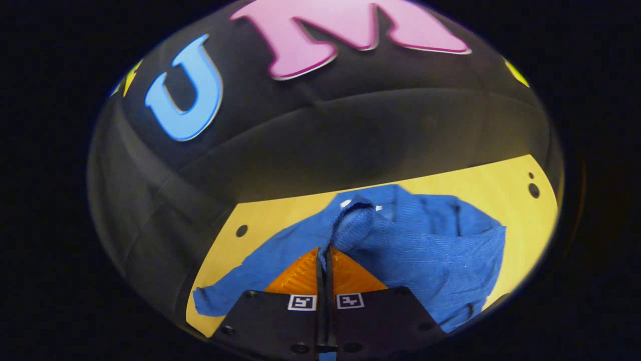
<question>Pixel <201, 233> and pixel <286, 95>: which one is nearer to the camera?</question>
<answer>Pixel <286, 95>.</answer>
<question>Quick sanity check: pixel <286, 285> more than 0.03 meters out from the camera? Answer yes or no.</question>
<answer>Yes.</answer>
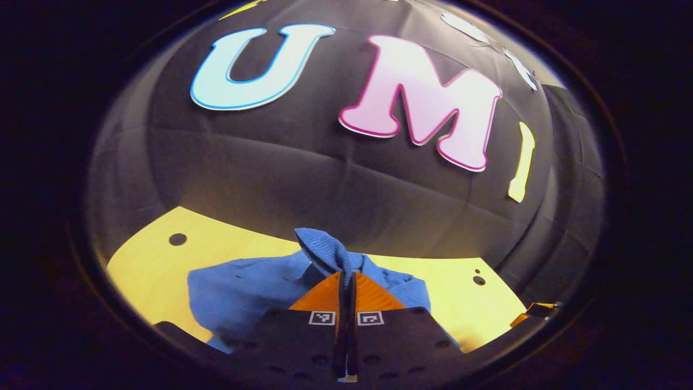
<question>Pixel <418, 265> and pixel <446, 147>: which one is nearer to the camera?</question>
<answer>Pixel <446, 147>.</answer>
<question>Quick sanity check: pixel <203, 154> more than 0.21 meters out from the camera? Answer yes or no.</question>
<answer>Yes.</answer>
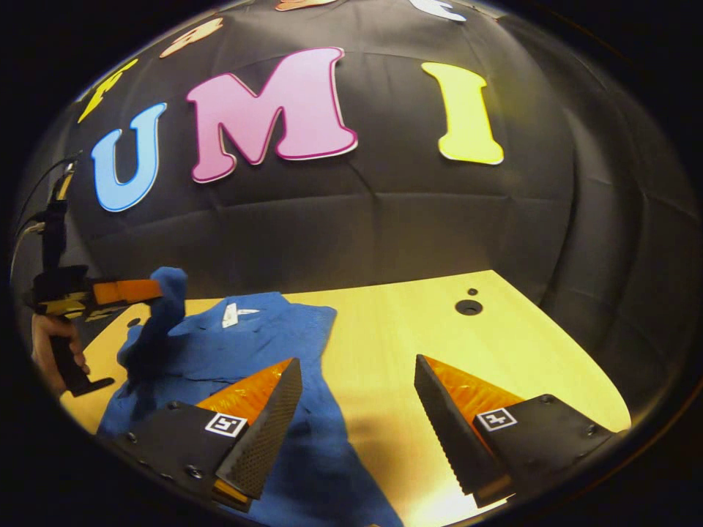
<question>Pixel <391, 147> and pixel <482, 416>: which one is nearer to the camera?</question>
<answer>Pixel <482, 416>.</answer>
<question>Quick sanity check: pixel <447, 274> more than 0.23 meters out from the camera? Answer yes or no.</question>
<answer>Yes.</answer>
